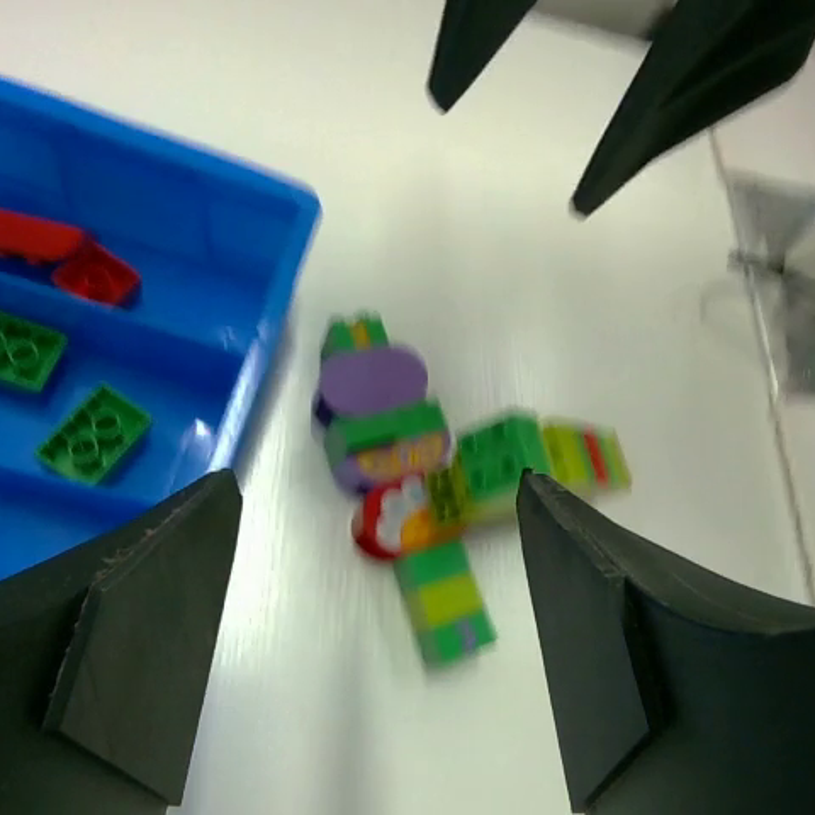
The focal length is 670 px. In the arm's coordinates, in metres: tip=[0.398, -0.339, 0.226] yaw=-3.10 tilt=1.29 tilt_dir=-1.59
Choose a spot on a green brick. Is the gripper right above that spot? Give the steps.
Green brick: at (14, 352)
Spot straight below the gripper: (309, 609)
Gap right in the picture ≈ -0.155 m
Gap up in the picture ≈ 0.119 m
Picture right, in the arm's axes = (cos(yaw), sin(yaw)) = (cos(-3.10), sin(-3.10)) = (-0.999, -0.042)
Picture up, in the arm's axes = (-sin(yaw), cos(yaw)) = (0.042, -0.999)
Move = gap right × picture right + gap up × picture up = -0.155 × (-0.999, -0.042) + 0.119 × (0.042, -0.999) = (0.160, -0.112) m
Goal = tip + move = (0.398, -0.339) + (0.160, -0.112) = (0.558, -0.451) m
Distance to move = √(0.160² + (-0.112)²) = 0.195 m
Lined up (within 0.02 m)? 0.195 ≥ 0.02, so no
